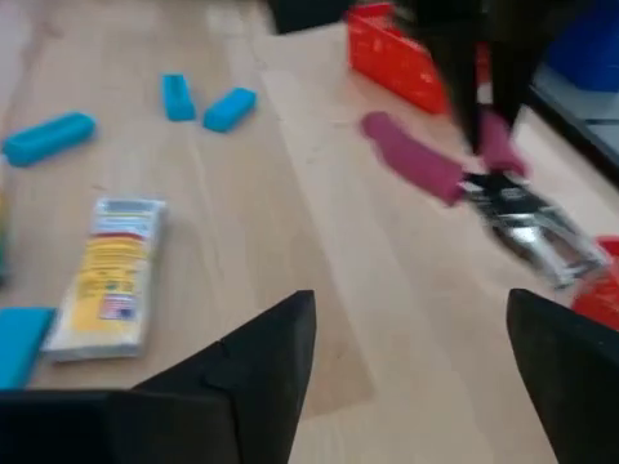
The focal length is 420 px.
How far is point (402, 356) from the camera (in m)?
0.226
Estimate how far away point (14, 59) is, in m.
0.352
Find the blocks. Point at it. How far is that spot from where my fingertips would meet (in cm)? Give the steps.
Where the fingertips would meet: at (411, 306), depth ~ 10.9 cm
Blocks: at (45, 135), depth ~ 27.7 cm
Ahead = object depth - fingertip depth = 27.7 - 10.9 = 16.8 cm
Right of the fingertips ~ -22.8 cm
Down from the fingertips ~ -8.5 cm
Total distance = sqrt(ahead**2 + right**2 + down**2) = sqrt(16.8**2 + (-22.8)**2 + (-8.5)**2) = 29.6 cm
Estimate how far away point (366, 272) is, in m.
0.264
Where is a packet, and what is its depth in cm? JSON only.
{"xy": [103, 279], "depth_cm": 20.2}
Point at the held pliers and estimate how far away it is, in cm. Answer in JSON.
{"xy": [473, 181], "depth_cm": 18.2}
